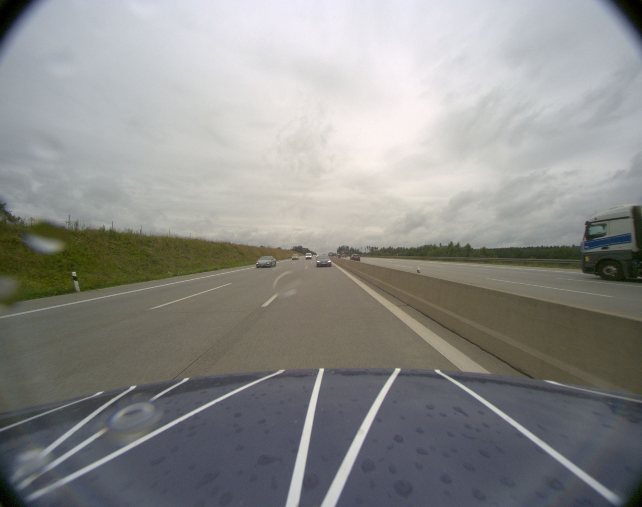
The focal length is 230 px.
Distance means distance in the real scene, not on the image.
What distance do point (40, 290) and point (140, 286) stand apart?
12.6ft

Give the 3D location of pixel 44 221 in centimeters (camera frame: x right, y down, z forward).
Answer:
(-2119, -263, 1720)

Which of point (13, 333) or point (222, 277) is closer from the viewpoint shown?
point (13, 333)

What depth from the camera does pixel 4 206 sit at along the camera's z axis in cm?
2656

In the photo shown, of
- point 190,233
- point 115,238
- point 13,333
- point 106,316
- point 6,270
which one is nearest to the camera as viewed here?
point 13,333

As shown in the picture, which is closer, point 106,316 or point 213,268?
point 106,316

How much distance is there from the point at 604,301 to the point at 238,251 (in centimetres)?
5148

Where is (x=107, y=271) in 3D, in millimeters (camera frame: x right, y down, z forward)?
(-17136, 1231, 18010)

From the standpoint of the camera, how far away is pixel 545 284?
11652 millimetres

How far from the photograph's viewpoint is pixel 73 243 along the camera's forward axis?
698 inches

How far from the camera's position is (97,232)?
2080cm

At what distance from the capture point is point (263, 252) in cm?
7275

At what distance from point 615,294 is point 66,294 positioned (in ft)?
81.5

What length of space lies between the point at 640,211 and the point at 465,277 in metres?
7.85

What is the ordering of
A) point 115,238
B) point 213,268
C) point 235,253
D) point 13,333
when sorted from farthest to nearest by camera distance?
point 235,253 > point 213,268 > point 115,238 > point 13,333

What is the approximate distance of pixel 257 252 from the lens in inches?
2511

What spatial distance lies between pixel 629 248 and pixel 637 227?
1.05m

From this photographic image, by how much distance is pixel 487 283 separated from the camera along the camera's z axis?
41.0ft

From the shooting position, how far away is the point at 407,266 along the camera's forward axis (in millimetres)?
27520

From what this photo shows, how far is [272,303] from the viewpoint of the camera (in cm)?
792

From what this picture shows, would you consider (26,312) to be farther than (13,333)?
Yes

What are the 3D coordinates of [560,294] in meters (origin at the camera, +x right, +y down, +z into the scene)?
(9.63, 1.55, 9.11)

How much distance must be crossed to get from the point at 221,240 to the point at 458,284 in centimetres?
4581
